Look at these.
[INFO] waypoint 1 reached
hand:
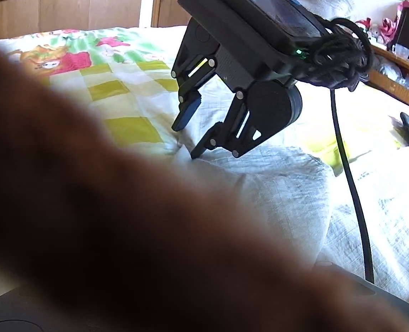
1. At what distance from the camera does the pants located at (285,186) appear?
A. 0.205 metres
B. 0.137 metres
A. 0.205 metres
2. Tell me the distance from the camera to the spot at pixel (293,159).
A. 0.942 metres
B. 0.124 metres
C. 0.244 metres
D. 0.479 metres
C. 0.244 metres
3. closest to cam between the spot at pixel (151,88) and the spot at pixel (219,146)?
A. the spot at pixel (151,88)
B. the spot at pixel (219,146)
B. the spot at pixel (219,146)
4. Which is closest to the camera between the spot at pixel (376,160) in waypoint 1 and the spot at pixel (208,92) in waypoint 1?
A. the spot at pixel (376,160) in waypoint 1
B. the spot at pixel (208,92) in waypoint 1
A. the spot at pixel (376,160) in waypoint 1
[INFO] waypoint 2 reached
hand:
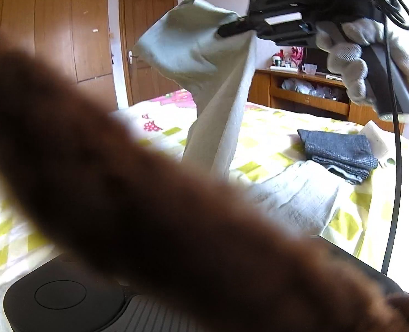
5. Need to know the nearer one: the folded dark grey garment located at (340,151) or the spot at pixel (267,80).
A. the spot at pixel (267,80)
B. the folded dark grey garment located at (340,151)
B. the folded dark grey garment located at (340,151)
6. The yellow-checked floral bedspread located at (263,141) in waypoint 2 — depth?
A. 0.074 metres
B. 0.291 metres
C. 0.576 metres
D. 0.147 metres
C. 0.576 metres
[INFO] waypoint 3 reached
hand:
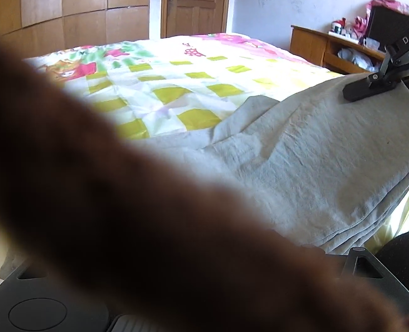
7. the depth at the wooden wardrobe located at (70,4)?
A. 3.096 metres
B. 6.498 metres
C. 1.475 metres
C. 1.475 metres
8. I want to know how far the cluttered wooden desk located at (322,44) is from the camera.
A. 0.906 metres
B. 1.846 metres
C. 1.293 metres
C. 1.293 metres
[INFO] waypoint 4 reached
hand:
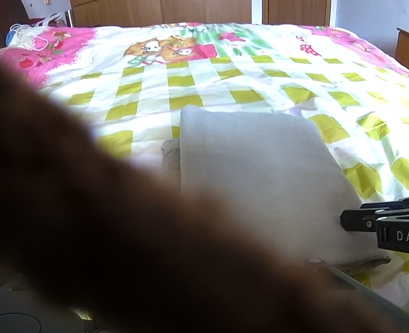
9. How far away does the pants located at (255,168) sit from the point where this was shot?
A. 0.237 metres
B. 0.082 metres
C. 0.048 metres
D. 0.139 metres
A. 0.237 metres
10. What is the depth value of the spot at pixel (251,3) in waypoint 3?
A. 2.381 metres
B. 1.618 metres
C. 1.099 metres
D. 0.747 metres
A. 2.381 metres
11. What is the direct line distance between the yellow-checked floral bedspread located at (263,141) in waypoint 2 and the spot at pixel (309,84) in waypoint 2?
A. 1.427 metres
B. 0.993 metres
B. 0.993 metres
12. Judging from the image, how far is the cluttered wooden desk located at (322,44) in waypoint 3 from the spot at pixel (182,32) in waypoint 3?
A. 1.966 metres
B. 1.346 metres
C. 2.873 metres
A. 1.966 metres
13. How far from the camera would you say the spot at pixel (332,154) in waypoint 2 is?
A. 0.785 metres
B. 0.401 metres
B. 0.401 metres
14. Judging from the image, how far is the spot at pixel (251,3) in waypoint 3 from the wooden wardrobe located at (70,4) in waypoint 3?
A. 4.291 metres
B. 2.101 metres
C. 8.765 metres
B. 2.101 metres
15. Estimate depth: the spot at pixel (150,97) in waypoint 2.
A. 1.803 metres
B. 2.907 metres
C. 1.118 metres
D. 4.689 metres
B. 2.907 metres
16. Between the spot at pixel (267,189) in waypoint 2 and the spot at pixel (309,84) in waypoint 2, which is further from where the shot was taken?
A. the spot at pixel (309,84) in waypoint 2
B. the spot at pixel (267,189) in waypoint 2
A. the spot at pixel (309,84) in waypoint 2
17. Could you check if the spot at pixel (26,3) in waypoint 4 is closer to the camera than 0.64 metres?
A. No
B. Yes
A. No
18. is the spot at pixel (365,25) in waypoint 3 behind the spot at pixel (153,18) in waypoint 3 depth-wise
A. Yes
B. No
B. No
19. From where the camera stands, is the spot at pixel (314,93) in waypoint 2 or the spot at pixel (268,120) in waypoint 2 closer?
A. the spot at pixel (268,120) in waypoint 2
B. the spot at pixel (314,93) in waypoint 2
A. the spot at pixel (268,120) in waypoint 2
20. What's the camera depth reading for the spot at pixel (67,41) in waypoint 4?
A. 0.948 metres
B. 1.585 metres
A. 0.948 metres
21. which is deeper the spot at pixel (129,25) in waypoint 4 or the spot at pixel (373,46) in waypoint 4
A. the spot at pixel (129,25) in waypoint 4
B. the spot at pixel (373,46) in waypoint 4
A. the spot at pixel (129,25) in waypoint 4
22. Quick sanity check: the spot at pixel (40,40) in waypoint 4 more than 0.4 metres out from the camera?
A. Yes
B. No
A. Yes
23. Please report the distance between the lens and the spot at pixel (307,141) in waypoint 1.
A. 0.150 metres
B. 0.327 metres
B. 0.327 metres
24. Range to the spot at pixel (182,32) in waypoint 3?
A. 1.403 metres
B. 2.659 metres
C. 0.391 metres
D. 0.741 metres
B. 2.659 metres
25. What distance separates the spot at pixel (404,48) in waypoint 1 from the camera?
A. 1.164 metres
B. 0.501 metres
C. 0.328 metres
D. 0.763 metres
A. 1.164 metres
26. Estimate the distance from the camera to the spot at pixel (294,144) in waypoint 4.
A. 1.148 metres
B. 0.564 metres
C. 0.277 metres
C. 0.277 metres
